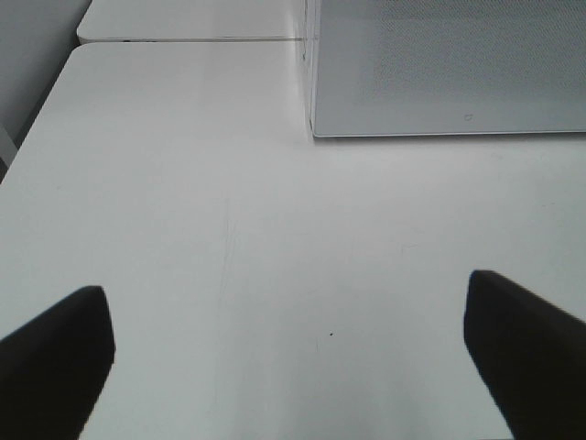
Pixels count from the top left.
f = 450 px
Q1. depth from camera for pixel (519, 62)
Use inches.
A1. ~18.2 in

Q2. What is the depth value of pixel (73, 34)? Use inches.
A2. ~28.4 in

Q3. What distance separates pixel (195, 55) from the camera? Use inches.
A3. ~26.3 in

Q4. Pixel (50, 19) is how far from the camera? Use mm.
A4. ~662 mm

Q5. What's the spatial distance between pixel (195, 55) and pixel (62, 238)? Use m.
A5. ~0.343 m

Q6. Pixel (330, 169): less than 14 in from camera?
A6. no

